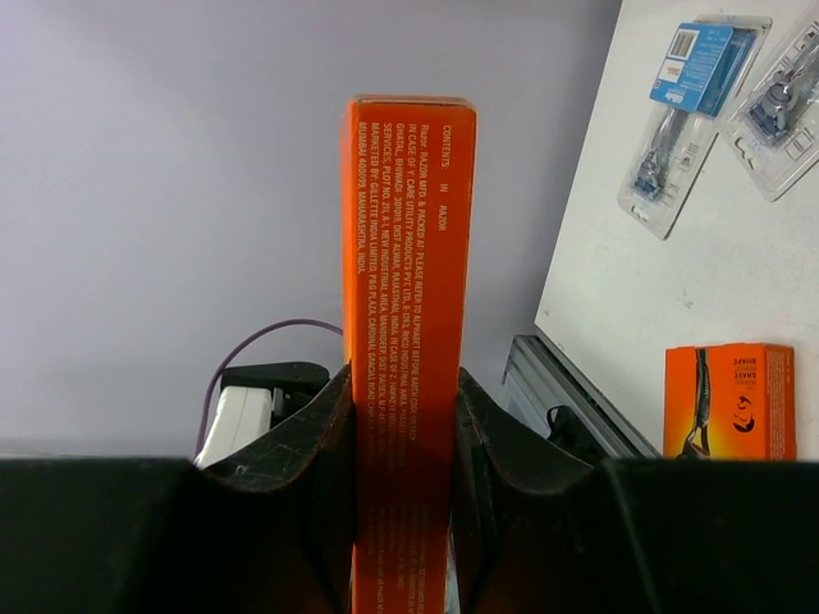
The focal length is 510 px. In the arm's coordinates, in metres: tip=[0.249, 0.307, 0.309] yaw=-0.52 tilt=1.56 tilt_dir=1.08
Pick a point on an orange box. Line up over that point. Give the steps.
Orange box: pixel (730, 393)
Spot straight below the gripper: right of the image
Offset right in the image: about -0.146 m
Offset up in the image: about 0.102 m
Image right, in the arm's axes = (cos(yaw), sin(yaw)) = (cos(-0.52), sin(-0.52)) = (0.868, -0.497)
Image up, in the arm's axes = (-sin(yaw), cos(yaw)) = (0.497, 0.868)
Move = offset right * image right + offset up * image up = -0.146 * (0.868, -0.497) + 0.102 * (0.497, 0.868) = (-0.076, 0.161) m
Target = tip + move = (0.249, 0.307) + (-0.076, 0.161) = (0.173, 0.468) m
Length of the move = sqrt((-0.076)^2 + 0.161^2) = 0.178 m
Lined up already (within 0.02 m)? 0.178 >= 0.02, so no
